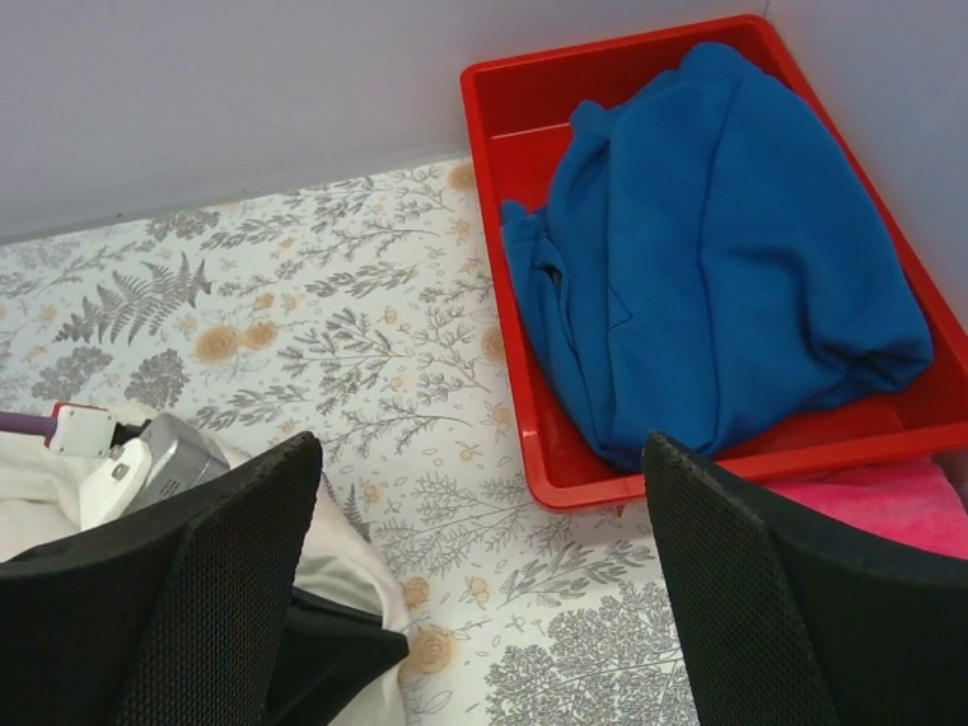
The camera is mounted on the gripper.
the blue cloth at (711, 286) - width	26 centimeters.
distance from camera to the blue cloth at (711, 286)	41 centimeters.
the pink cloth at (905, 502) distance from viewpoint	37 centimeters.
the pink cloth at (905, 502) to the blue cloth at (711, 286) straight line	18 centimeters.
